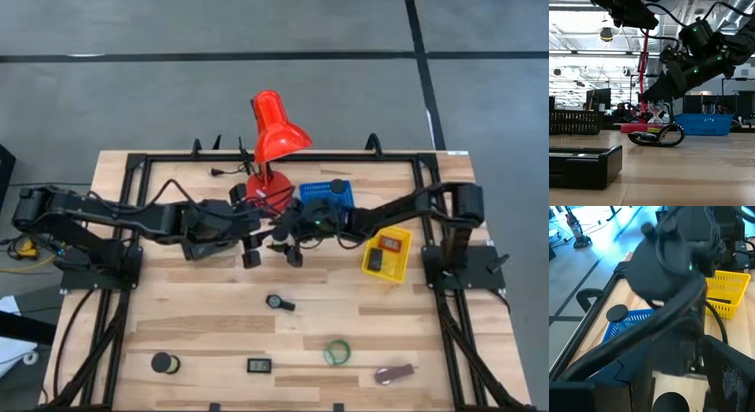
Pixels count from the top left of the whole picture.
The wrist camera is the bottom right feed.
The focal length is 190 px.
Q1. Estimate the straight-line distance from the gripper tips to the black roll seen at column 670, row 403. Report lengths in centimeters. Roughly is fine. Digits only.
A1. 15

